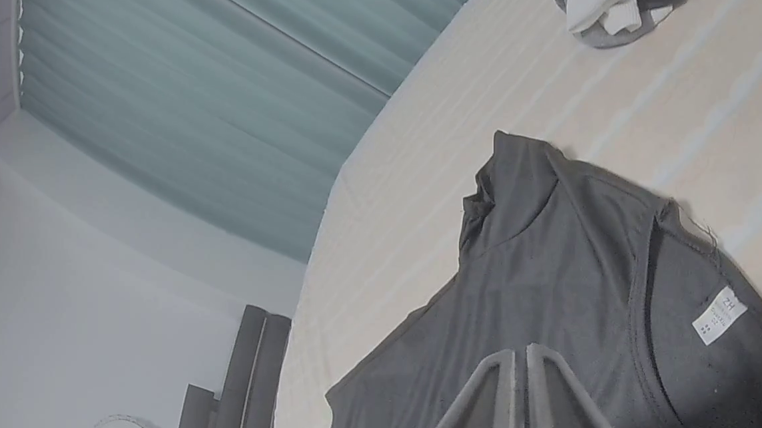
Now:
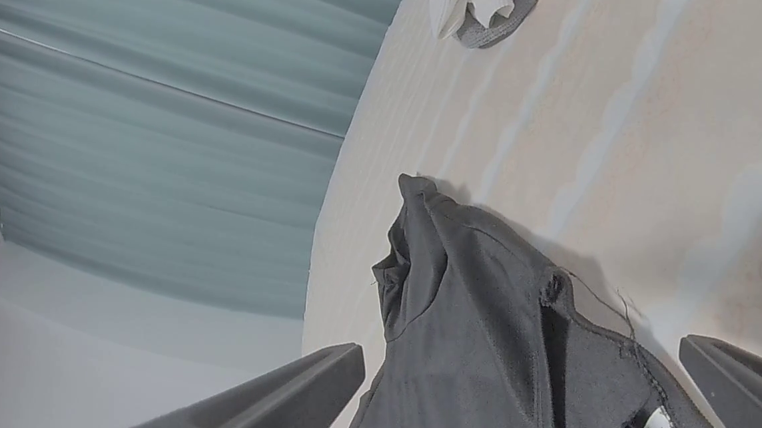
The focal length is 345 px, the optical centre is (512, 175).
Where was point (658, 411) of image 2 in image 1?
[724, 289]
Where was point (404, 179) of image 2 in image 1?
[500, 134]
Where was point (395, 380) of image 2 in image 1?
[465, 295]
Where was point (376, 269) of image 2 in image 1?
[467, 200]
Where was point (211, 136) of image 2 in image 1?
[261, 61]
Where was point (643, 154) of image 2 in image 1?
[730, 144]
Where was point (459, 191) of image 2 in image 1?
[564, 150]
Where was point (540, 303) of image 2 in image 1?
[653, 222]
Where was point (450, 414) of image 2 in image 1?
[534, 314]
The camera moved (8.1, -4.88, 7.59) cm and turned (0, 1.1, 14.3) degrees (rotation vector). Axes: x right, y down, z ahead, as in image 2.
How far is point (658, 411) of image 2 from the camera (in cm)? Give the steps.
Match in image 1: (724, 289)
Lens distortion: too large to triangulate
Depth ≈ 10.2 cm
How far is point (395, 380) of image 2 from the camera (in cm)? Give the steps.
Match in image 1: (465, 295)
Lens distortion: too large to triangulate
Depth ≈ 27.2 cm
